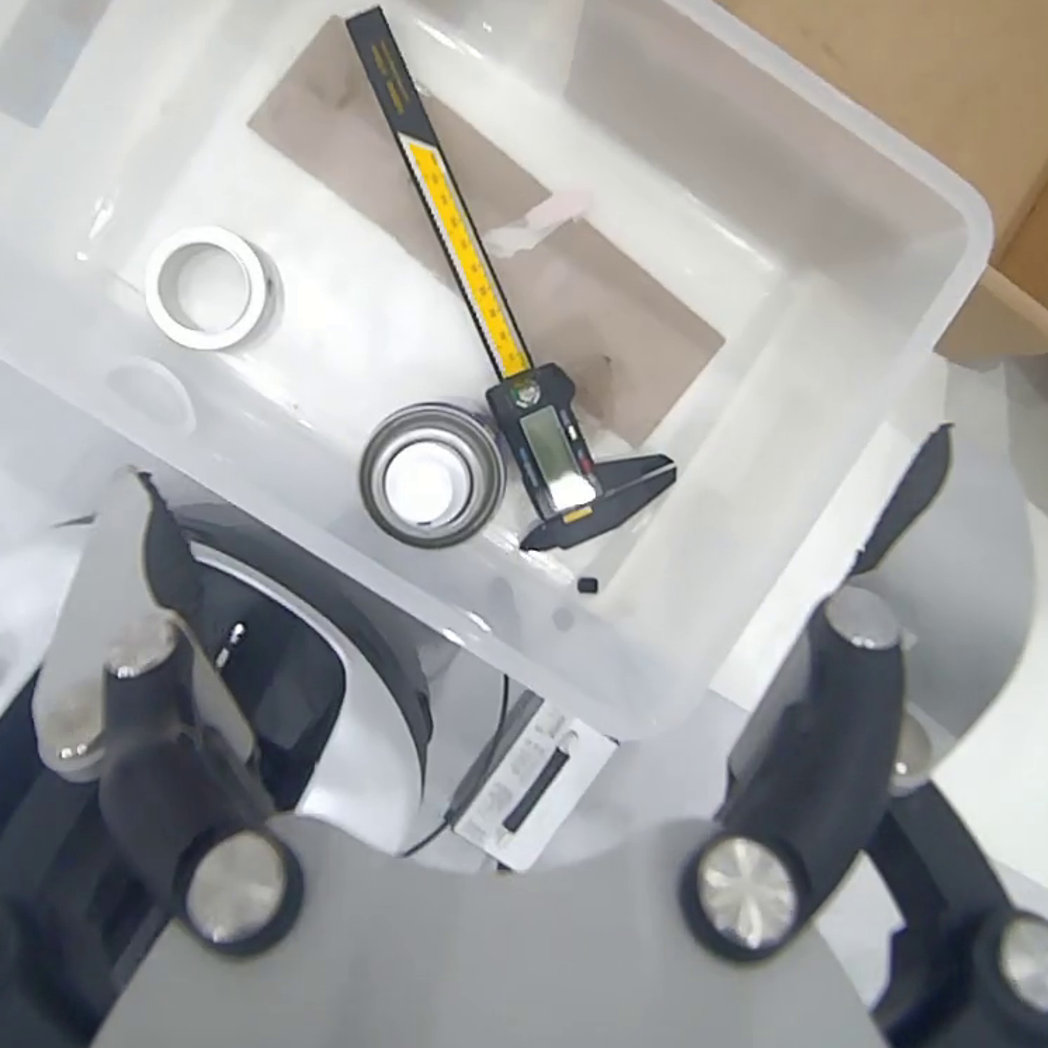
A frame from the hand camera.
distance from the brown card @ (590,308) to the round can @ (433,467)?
Roughly 134 mm.
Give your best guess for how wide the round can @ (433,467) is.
Probably around 40 mm.
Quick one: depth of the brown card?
The camera is 286 mm from the brown card.
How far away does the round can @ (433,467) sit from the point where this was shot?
It's 182 mm away.
